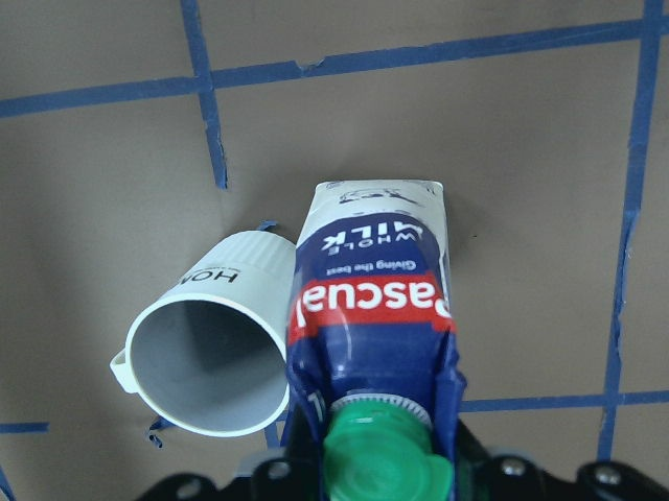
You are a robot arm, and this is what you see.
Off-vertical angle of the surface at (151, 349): 12°
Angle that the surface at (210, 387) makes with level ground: 85°
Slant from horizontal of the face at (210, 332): 84°
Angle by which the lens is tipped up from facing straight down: 21°
